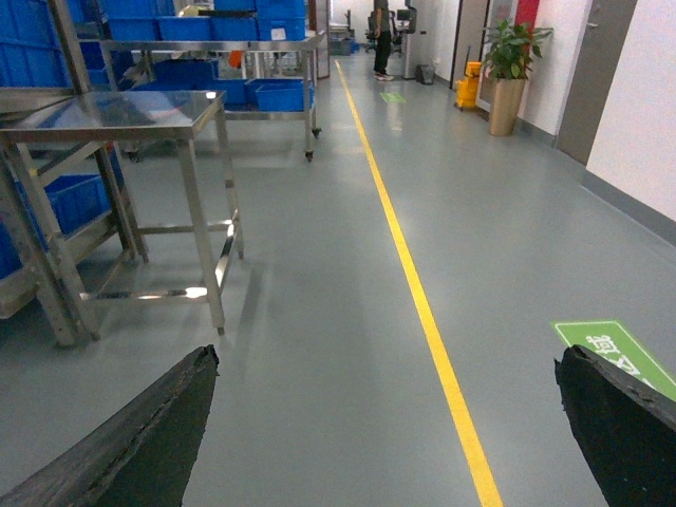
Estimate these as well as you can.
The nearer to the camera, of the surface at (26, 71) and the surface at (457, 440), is the surface at (457, 440).
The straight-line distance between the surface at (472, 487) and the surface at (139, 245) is 1.73 metres.
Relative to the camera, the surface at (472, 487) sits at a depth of 1.10 metres.
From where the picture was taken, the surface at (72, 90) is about 1.64 metres away.
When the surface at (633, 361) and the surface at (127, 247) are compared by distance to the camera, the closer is the surface at (633, 361).
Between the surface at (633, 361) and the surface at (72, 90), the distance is 2.33 metres.
